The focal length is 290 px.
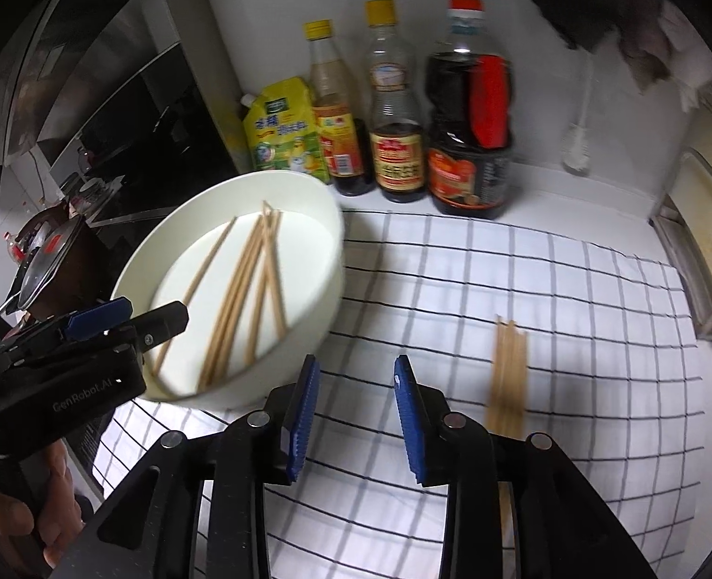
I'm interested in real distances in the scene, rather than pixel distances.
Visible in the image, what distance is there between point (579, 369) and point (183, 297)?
0.428 metres

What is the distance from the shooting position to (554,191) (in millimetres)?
329

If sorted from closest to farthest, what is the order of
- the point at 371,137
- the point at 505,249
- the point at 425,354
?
the point at 425,354 → the point at 505,249 → the point at 371,137

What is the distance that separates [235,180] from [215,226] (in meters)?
0.075

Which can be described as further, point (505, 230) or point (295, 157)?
point (295, 157)

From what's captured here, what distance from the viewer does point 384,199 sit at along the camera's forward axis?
37.6 cm

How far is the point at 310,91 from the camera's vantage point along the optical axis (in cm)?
28.9

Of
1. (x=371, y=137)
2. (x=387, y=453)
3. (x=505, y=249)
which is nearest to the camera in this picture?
(x=387, y=453)

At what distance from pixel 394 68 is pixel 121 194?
1.032 metres

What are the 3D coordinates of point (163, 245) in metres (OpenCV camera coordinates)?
(-0.262, -0.062, 0.330)

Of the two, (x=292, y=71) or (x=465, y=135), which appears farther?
(x=292, y=71)

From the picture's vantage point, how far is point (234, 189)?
343 millimetres

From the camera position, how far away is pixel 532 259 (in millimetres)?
260

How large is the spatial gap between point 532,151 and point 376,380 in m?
0.354

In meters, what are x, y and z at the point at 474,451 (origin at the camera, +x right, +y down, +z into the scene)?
(0.031, 0.042, 0.062)

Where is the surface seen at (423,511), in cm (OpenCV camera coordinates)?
(5.0, 16.3, 16.3)

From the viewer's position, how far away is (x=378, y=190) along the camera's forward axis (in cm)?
39.2

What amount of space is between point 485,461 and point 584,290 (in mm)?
269

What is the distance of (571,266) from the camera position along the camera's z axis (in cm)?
24.4

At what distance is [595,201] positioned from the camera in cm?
30.7

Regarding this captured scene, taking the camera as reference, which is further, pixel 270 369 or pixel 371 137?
pixel 371 137

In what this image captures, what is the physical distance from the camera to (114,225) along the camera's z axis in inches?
23.42

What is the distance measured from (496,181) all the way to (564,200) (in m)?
0.155
